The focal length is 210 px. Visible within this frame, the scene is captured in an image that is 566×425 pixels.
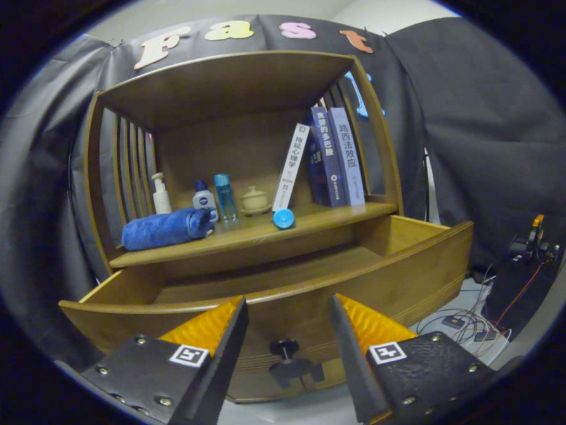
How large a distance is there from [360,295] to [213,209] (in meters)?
0.415

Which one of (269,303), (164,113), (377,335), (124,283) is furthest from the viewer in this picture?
(164,113)

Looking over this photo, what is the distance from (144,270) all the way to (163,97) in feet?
1.419

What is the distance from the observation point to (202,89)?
1.206 feet

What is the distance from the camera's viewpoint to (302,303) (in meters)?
0.153

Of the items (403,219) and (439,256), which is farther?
(403,219)

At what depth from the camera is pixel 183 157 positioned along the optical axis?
0.581 m

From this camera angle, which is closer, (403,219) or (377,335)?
(377,335)

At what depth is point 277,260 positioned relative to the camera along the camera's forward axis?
0.461 meters

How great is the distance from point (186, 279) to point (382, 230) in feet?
1.440

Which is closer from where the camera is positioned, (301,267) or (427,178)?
(301,267)

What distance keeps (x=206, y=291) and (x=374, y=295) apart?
1.044ft

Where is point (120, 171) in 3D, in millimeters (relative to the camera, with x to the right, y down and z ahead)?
(-358, -108, 344)

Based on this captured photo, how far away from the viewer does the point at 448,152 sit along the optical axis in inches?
28.52

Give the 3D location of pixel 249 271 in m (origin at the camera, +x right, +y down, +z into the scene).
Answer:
(-0.073, 0.146, 0.429)

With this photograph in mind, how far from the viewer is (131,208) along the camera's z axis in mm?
381

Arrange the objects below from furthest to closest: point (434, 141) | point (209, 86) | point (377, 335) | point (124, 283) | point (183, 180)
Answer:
point (434, 141) → point (183, 180) → point (209, 86) → point (124, 283) → point (377, 335)

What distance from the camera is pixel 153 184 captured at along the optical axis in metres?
0.506

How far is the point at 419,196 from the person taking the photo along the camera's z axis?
34.08 inches

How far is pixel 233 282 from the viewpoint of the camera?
1.274 ft

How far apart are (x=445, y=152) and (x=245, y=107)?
0.924 metres

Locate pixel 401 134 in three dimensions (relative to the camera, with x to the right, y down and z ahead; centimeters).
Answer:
(54.2, -42.0, 78.0)

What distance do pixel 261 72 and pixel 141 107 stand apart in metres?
0.294
